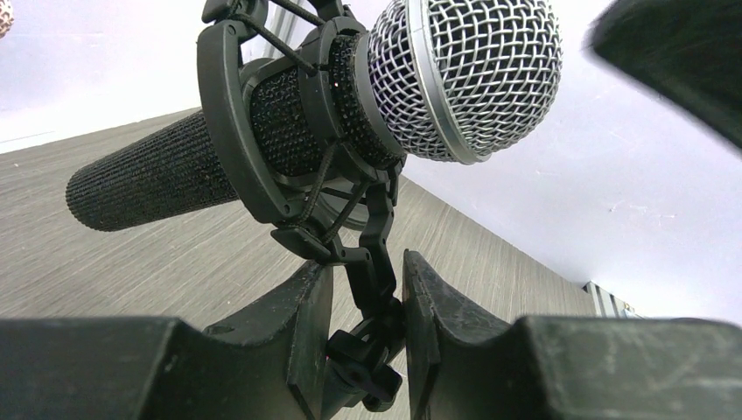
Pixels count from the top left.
Operator: Is the gap between the fingertips and the black microphone at (x=457, y=92) smaller than 60 millimetres? (Y/N)
Robot: N.
